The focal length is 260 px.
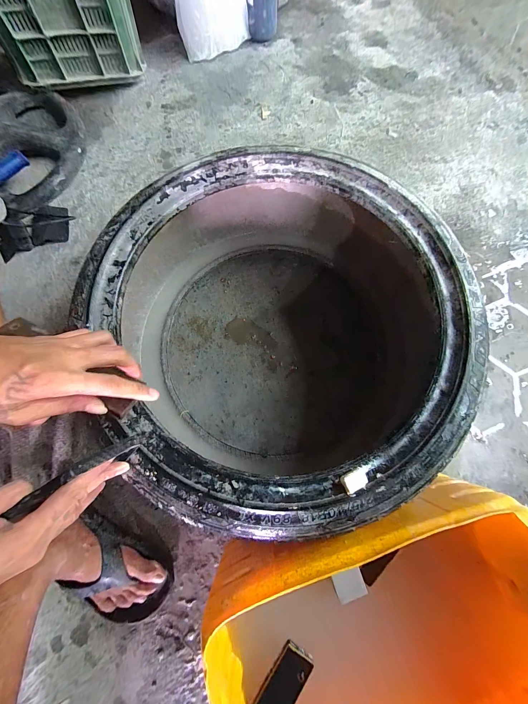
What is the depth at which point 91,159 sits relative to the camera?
0.715 meters

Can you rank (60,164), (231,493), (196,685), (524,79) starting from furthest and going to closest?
(524,79), (60,164), (196,685), (231,493)

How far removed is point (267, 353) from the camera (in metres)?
0.571

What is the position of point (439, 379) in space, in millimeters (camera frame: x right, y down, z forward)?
(230, 35, 334)

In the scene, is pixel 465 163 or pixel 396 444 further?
pixel 465 163

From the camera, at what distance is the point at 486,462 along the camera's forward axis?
52.2 centimetres

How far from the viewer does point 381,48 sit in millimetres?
825

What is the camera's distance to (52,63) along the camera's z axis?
71.9cm

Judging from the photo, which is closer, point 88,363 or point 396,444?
point 88,363

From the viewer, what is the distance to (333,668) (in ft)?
1.276

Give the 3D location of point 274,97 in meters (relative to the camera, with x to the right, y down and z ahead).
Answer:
(0.033, -0.777, 0.778)

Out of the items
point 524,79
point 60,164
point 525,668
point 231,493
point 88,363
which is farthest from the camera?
point 524,79

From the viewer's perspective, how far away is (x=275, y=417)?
53.8 centimetres

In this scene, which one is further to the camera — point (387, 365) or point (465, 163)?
point (465, 163)

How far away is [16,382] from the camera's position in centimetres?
20.1

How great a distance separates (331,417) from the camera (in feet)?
1.697

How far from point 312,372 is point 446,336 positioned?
0.840ft

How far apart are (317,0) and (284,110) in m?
0.555

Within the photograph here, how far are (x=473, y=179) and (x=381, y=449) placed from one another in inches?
32.31

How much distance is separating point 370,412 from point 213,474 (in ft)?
1.073

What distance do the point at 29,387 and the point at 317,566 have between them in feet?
1.082

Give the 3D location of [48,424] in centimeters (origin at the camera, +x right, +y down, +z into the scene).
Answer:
(-44.2, 14.8, 52.2)

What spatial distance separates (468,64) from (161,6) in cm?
104.8
